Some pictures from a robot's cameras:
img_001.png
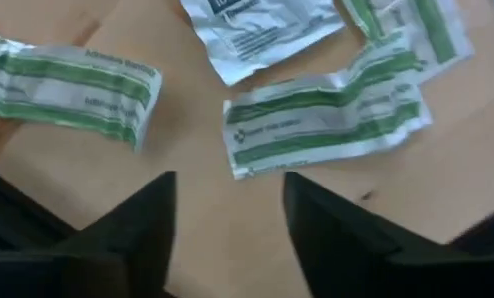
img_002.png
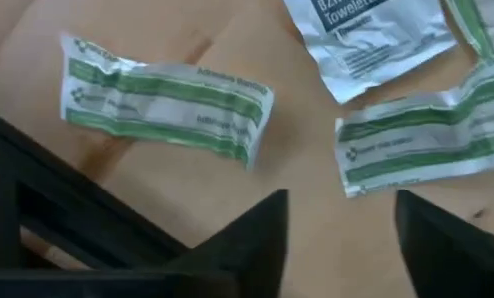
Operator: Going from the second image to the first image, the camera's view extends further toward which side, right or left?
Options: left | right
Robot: right
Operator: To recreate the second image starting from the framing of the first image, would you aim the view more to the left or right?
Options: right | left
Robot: left
